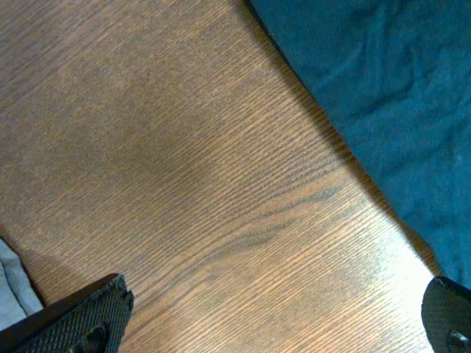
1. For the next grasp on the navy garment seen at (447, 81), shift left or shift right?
right
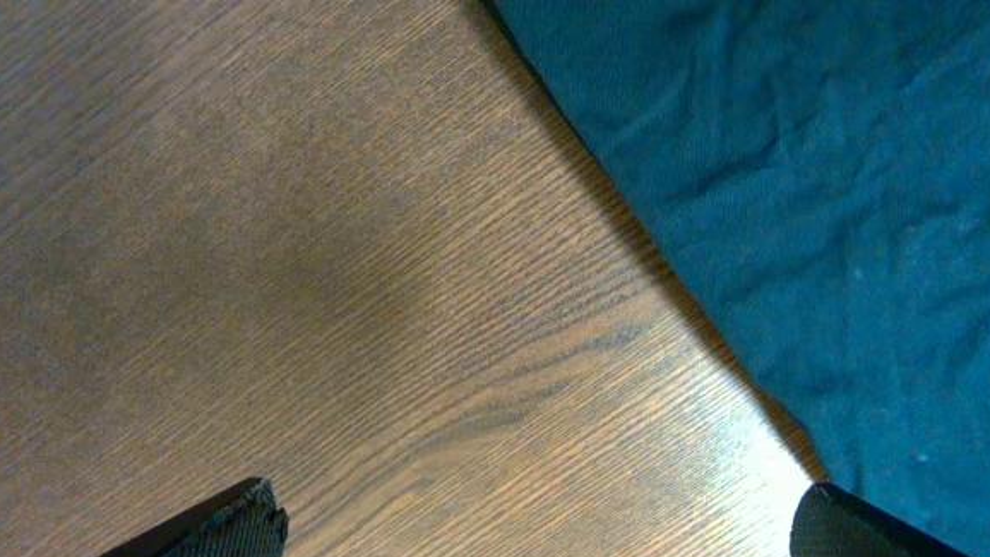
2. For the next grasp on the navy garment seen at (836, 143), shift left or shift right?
right
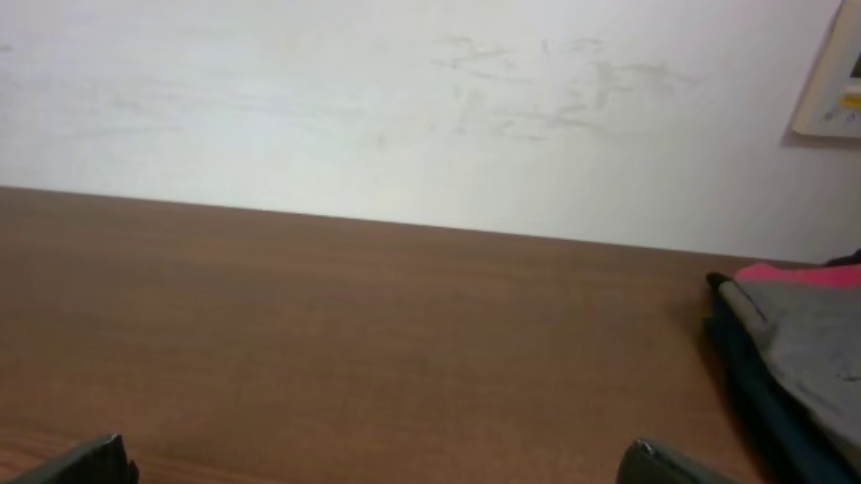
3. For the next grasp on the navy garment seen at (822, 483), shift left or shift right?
right
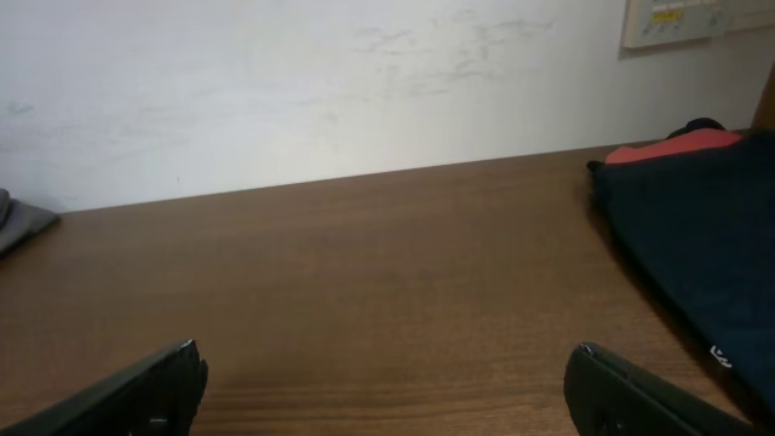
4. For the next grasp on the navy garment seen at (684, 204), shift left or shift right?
right
